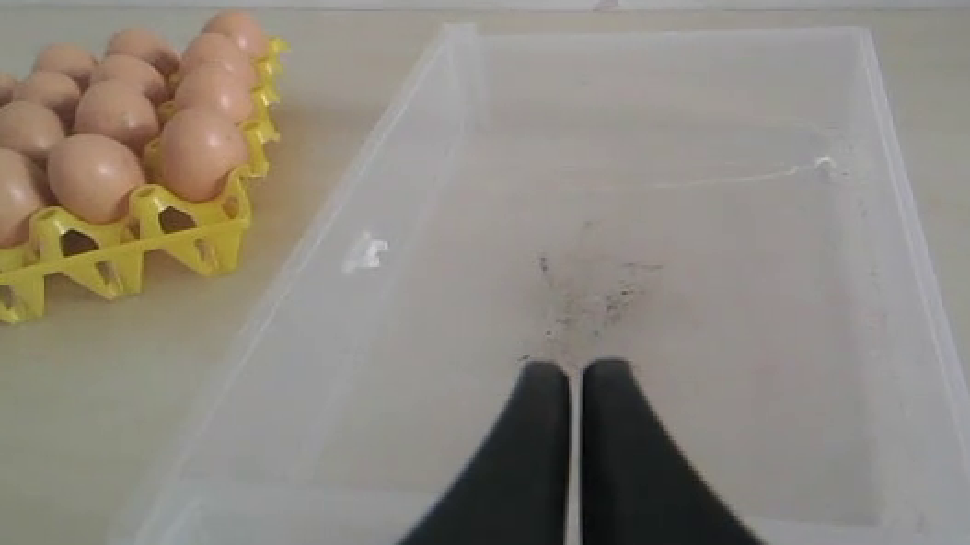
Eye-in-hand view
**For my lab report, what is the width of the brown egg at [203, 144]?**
Approximately 0.047 m.

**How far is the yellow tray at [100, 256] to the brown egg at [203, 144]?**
Approximately 0.073 m.

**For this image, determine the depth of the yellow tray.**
Approximately 0.449 m.

